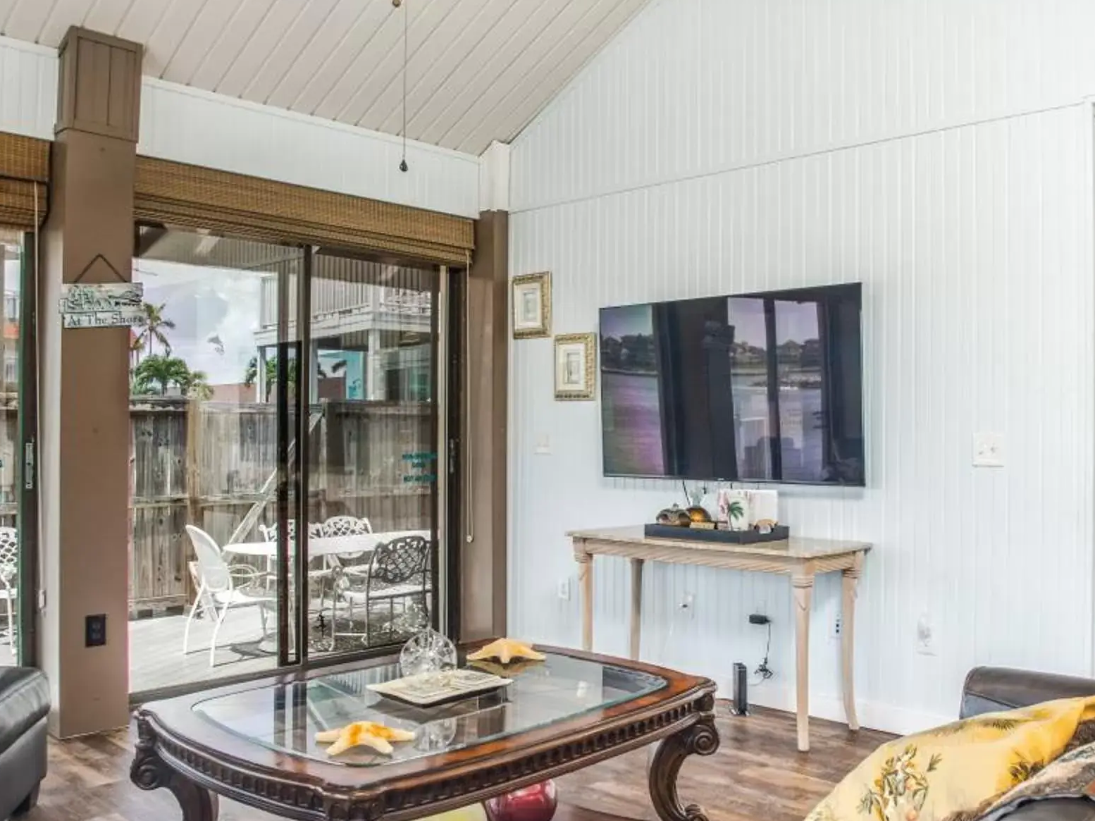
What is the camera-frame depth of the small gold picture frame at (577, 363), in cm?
550.8
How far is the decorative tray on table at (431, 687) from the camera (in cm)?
273.8
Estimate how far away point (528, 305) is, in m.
5.727
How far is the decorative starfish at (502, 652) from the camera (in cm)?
310.7
